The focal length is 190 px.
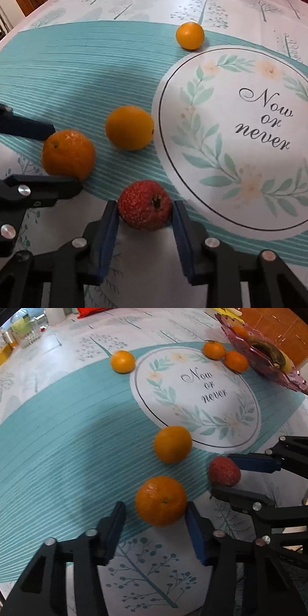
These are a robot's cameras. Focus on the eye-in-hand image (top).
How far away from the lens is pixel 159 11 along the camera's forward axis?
0.238 meters

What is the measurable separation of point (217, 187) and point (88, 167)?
0.305ft

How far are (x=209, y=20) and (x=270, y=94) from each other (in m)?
0.146

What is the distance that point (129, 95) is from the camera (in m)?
0.174

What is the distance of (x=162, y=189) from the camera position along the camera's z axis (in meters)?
0.118

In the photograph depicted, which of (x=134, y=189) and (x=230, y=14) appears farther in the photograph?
(x=230, y=14)

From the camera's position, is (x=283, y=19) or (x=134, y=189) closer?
(x=134, y=189)

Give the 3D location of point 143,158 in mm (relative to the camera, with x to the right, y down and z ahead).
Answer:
(-8, 4, 148)

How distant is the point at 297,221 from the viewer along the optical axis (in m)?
0.114

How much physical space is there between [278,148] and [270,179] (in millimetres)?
30

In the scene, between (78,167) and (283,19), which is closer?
(78,167)

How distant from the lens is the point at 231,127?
0.492ft

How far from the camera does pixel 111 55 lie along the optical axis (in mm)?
202

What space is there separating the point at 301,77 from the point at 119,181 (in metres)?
0.231

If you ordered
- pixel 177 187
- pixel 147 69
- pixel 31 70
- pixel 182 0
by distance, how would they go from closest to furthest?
1. pixel 177 187
2. pixel 147 69
3. pixel 31 70
4. pixel 182 0

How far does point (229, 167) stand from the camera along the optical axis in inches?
5.42

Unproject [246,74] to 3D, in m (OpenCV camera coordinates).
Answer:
(0.096, -0.082, 0.172)

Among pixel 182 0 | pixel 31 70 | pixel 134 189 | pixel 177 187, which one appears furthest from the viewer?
pixel 182 0

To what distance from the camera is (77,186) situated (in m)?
0.125

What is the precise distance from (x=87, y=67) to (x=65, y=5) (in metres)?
0.298

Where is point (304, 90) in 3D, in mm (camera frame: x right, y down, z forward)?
(171, -71, 159)

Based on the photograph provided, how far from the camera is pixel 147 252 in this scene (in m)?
0.120

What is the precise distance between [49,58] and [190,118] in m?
0.216
